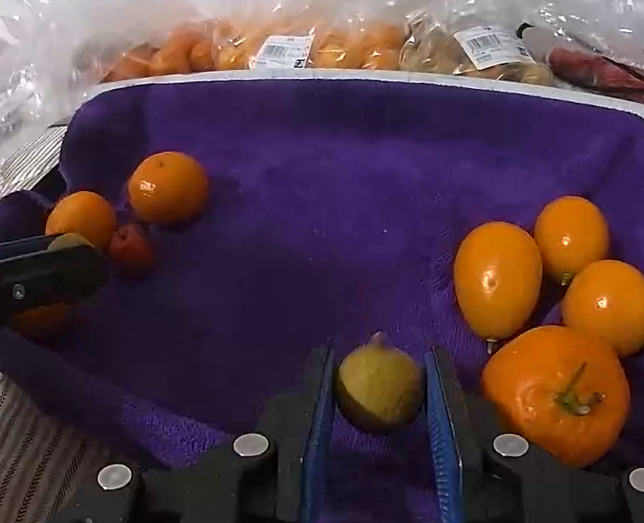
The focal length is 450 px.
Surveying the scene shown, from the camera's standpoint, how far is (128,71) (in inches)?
13.42

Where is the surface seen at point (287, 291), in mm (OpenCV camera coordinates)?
(-14, 12, 182)

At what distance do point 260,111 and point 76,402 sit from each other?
0.650ft

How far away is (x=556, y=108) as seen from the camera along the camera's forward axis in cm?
20.0

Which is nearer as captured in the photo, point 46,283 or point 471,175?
point 46,283

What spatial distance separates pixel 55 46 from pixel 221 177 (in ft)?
0.737

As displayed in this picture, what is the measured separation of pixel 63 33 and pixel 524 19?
358mm

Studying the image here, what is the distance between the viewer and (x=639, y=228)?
6.01 inches

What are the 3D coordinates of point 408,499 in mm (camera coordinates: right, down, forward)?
(18, 54, 90)

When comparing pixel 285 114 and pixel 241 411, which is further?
pixel 285 114

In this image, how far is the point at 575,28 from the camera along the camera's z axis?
23.1 cm

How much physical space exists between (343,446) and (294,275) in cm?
7.8

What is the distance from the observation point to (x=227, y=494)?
67mm

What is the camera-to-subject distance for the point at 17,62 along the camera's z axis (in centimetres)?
29.9

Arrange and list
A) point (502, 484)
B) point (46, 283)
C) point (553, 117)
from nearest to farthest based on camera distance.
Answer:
point (502, 484) < point (46, 283) < point (553, 117)

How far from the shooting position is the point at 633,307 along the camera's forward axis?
11.7 centimetres

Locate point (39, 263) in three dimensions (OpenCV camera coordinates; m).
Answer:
(-0.099, 0.002, 0.134)

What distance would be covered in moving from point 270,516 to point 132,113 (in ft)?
0.943

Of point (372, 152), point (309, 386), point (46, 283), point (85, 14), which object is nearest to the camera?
point (309, 386)

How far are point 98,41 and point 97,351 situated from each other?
0.908ft

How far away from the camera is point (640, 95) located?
0.749 feet

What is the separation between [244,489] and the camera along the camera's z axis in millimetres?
71

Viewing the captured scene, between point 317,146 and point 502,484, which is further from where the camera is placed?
point 317,146
